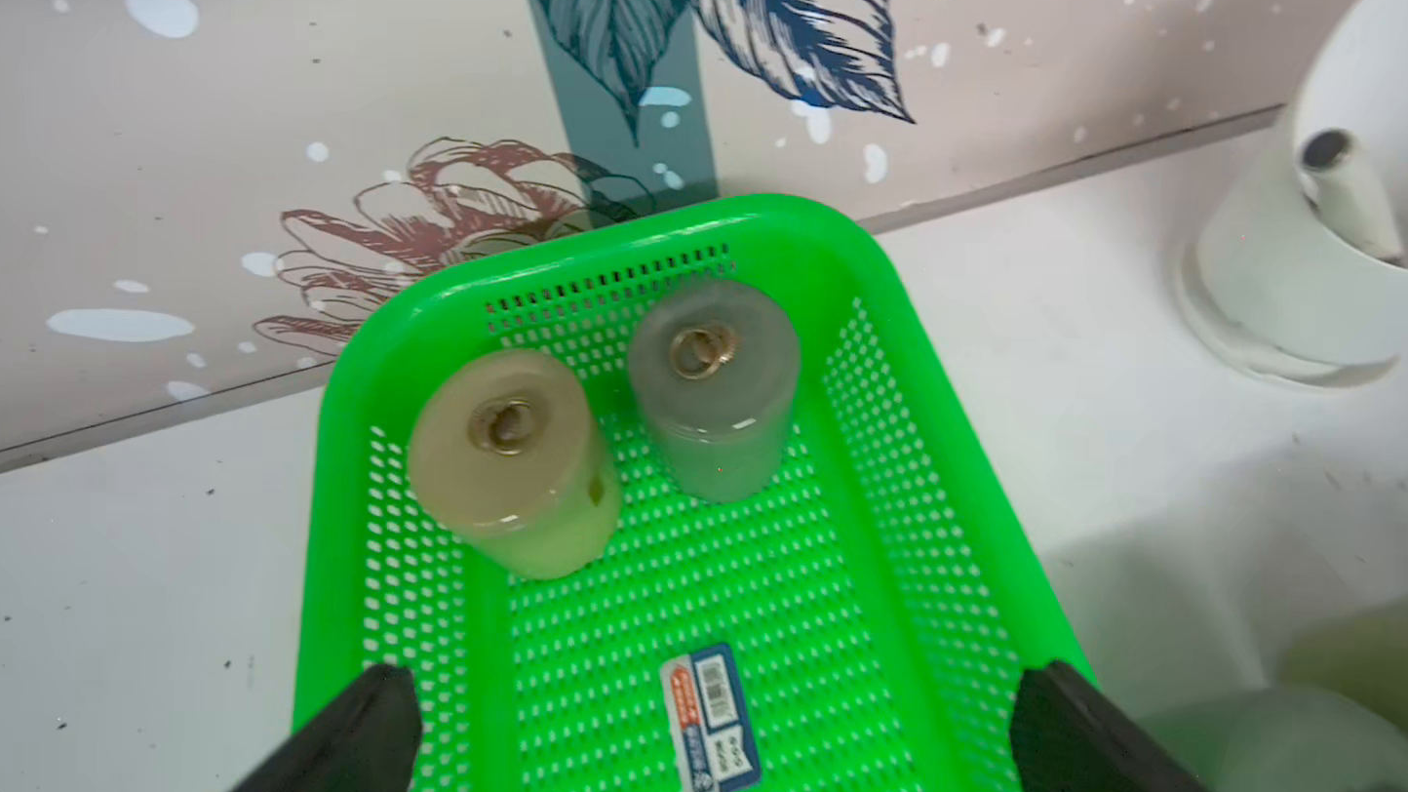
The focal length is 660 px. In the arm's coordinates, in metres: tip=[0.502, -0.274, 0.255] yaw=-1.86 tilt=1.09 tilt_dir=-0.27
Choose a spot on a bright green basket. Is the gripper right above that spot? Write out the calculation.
Bright green basket: pixel (870, 586)
Where the gripper would land: (740, 774)
Gap right in the image ≈ 0.064 m
Gap up in the image ≈ 0.071 m
Image right, in the arm's axes = (cos(yaw), sin(yaw)) = (cos(-1.86), sin(-1.86)) = (-0.285, -0.958)
Image up, in the arm's axes = (-sin(yaw), cos(yaw)) = (0.958, -0.285)
Move = gap right * image right + gap up * image up = 0.064 * (-0.285, -0.958) + 0.071 * (0.958, -0.285) = (0.050, -0.082) m
Target = tip + move = (0.502, -0.274) + (0.050, -0.082) = (0.552, -0.356) m
Distance to move = sqrt(0.050^2 + (-0.082)^2) = 0.096 m
Lined up (within 0.02 m)? 0.096 >= 0.02, so no
